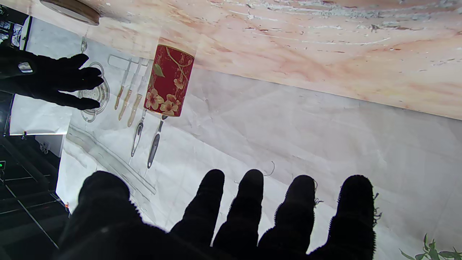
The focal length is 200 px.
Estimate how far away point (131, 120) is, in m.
0.828
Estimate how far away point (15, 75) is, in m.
0.280
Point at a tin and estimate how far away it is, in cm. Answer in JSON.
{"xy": [169, 80], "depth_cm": 49.2}
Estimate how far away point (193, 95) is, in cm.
67.7
